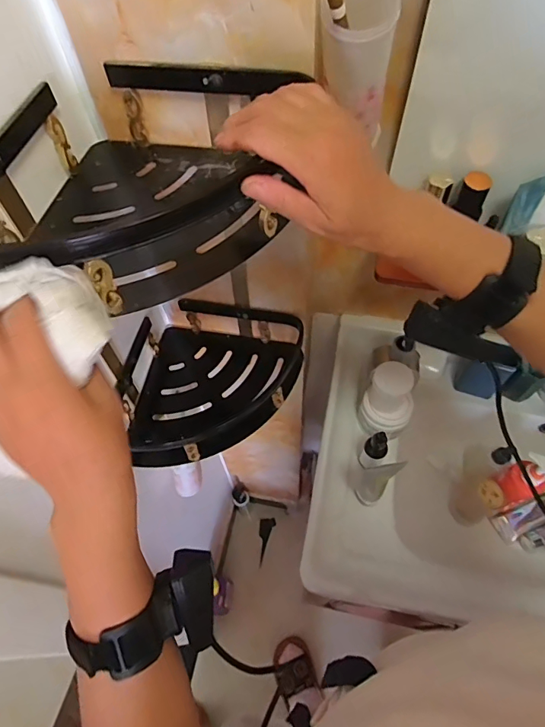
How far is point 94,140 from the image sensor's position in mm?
429

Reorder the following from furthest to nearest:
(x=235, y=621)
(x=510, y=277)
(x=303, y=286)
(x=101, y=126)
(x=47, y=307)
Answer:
(x=235, y=621) > (x=303, y=286) > (x=101, y=126) > (x=510, y=277) > (x=47, y=307)

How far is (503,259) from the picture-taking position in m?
0.32

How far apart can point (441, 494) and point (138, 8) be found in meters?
0.83

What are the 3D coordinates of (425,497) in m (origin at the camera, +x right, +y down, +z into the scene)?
(0.293, 0.257, 0.860)

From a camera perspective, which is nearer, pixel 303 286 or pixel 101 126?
pixel 101 126

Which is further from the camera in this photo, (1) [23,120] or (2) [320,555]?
(2) [320,555]

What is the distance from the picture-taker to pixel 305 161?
0.928 ft

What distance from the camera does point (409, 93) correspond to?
1.598 feet

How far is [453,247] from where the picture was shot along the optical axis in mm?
324

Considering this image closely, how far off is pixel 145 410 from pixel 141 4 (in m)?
0.44

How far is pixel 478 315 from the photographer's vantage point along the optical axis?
13.63 inches

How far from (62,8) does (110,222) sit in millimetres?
160

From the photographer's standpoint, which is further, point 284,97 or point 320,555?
point 320,555

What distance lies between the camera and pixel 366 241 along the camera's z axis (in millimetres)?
320

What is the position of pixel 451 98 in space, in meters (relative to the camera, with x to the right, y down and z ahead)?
(0.197, -0.291, 0.493)

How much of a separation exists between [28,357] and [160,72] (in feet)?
0.85

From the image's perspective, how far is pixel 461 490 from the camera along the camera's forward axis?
2.695ft

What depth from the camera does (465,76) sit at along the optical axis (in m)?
0.48

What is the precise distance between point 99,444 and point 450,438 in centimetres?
72.7

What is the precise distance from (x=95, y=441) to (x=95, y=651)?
0.462ft

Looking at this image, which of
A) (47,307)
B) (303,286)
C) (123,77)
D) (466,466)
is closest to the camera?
(47,307)

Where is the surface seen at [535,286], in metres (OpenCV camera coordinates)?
(0.183, -0.054, 0.311)
